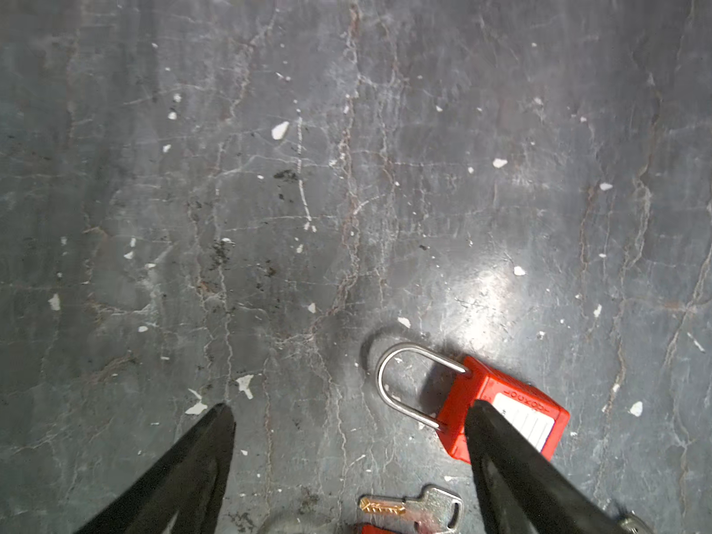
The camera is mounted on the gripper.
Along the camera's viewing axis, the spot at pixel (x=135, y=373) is 13.8 centimetres out.
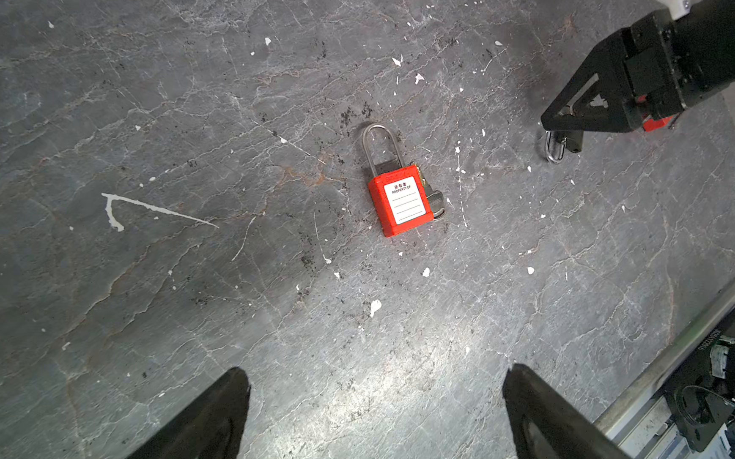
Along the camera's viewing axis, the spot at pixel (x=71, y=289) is 17.9 centimetres out.
